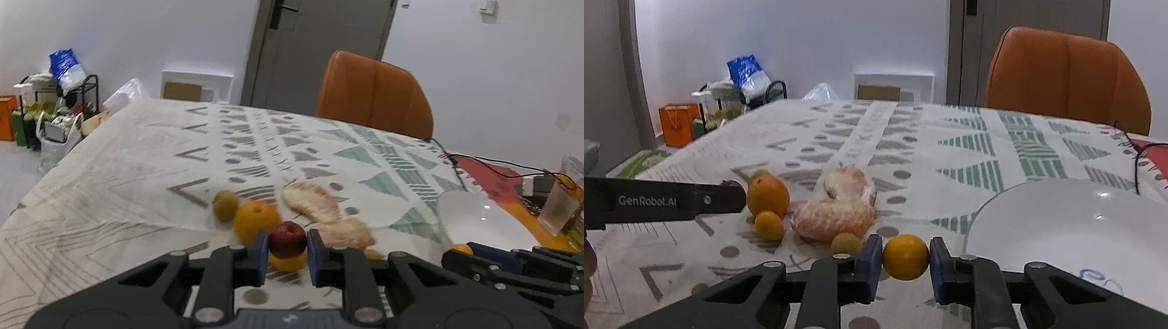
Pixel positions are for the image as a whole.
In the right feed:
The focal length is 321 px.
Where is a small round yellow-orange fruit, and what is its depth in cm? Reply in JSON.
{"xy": [906, 255], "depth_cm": 12.1}
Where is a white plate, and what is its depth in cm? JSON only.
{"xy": [1093, 248], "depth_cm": 22.3}
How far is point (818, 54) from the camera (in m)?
1.747
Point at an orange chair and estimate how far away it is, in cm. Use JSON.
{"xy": [1067, 78], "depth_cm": 74.2}
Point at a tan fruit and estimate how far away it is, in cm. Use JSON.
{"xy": [847, 242], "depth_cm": 21.6}
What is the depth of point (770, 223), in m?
0.235
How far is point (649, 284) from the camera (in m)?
0.175
